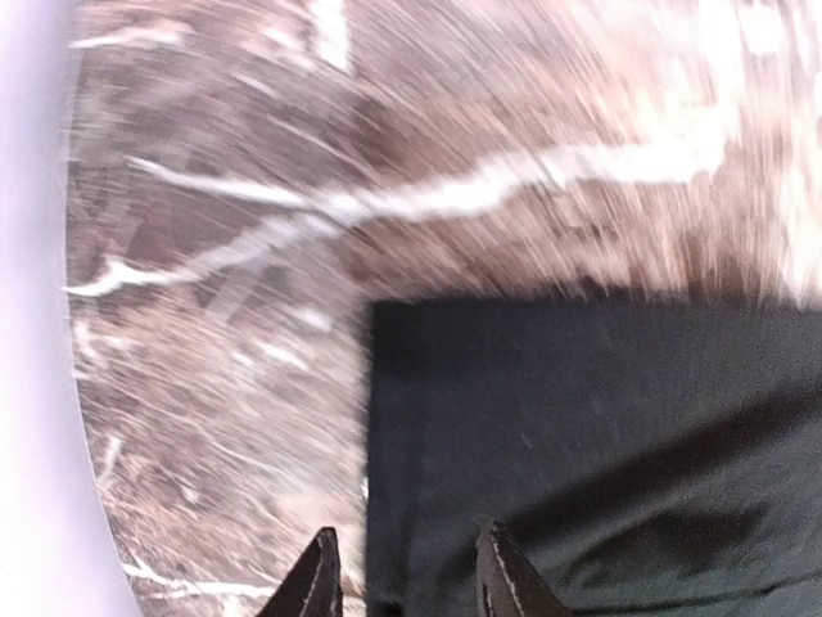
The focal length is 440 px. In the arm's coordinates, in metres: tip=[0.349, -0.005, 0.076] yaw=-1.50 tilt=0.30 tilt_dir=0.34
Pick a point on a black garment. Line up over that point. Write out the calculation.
Black garment: pixel (640, 440)
Spot straight below the gripper: (423, 436)
Gap right in the image ~ 0.083 m
Gap up in the image ~ -0.004 m
Image right, in the arm's axes = (cos(yaw), sin(yaw)) = (cos(-1.50), sin(-1.50)) = (0.071, -0.997)
Image up, in the arm's axes = (-sin(yaw), cos(yaw)) = (0.997, 0.071)
Move = gap right * image right + gap up * image up = 0.083 * (0.071, -0.997) + (-0.004) * (0.997, 0.071) = (0.002, -0.083) m
Target = tip + move = (0.349, -0.005) + (0.002, -0.083) = (0.351, -0.088) m
Distance to move = sqrt(0.002**2 + (-0.083)**2) = 0.083 m
Already lined up (within 0.02 m)? 0.083 >= 0.02, so no
